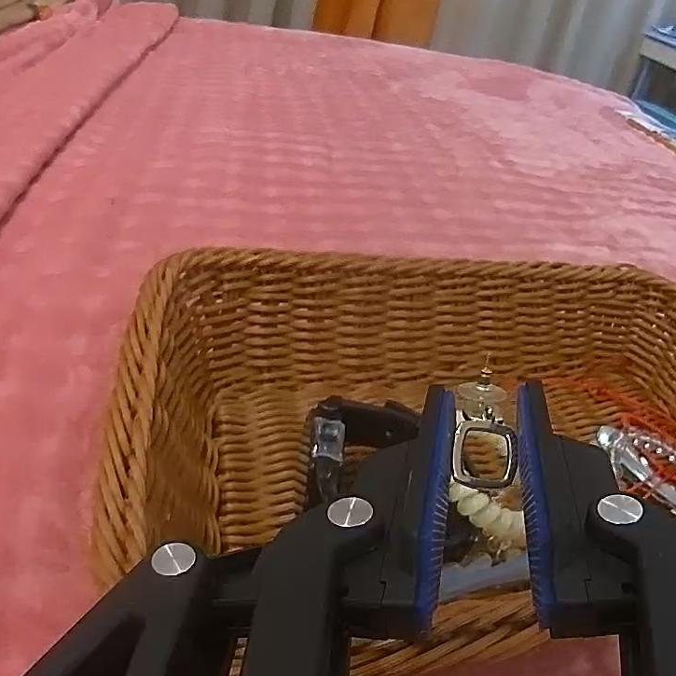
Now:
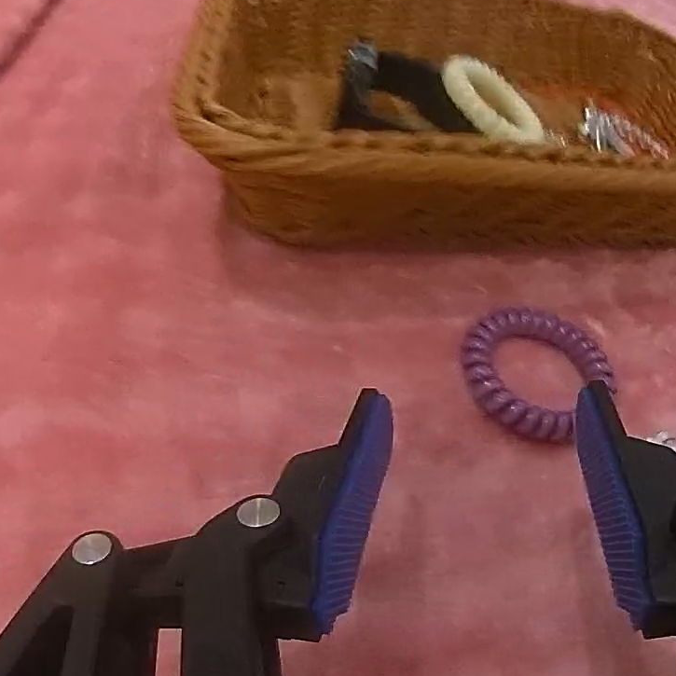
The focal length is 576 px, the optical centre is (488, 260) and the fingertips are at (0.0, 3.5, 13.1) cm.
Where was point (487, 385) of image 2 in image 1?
out of view
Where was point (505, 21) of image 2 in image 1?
[495, 300]
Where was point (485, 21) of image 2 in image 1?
[472, 302]
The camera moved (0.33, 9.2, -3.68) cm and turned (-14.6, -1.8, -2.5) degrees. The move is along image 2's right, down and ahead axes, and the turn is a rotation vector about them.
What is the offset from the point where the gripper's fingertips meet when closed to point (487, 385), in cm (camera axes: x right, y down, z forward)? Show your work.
Match in image 1: out of view, so can't triangulate
Estimated depth ≈ 17.9 cm
Right of the camera = (x − centre x) × depth ÷ focal length = (487 − 488) × 17.9 ÷ 576 = 0.0 cm
Down from the camera = (y − centre y) × depth ÷ focal length = (385 − 260) × 17.9 ÷ 576 = 3.9 cm
Offset = (right, down, depth) − fingertips = (0.0, 3.9, 17.9) − (0.0, 3.5, 13.1) = (0.0, 0.4, 4.8) cm
Between the fingers? no
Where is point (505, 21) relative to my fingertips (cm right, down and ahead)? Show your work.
Match in image 1: (495, 300)
Lens distortion: too large to triangulate
Estimated depth ≈ 32.8 cm
Right of the camera ≈ 1.1 cm
Down from the camera ≈ -14.5 cm
Offset = (right, down, depth) − fingertips = (1.1, -14.5, 32.8) − (0.0, 3.5, 13.1) = (1.1, -18.0, 19.7) cm
Between the fingers? no
